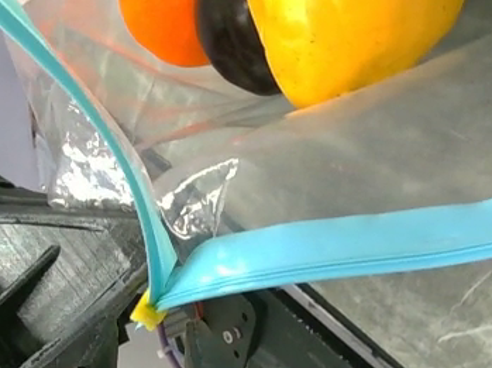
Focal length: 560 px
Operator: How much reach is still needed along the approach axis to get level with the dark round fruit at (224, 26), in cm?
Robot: Depth-wise, along the approach, the dark round fruit at (224, 26) lies in front of the fingers by 13 cm.
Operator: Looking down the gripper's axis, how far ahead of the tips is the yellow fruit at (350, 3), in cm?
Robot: The fingertips would come level with the yellow fruit at (350, 3) after a forward move of 8 cm.
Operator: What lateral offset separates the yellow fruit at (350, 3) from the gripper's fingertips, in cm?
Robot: The lateral offset of the yellow fruit at (350, 3) from the gripper fingertips is 6 cm to the right.
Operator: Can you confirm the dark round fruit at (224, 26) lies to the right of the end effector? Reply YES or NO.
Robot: YES
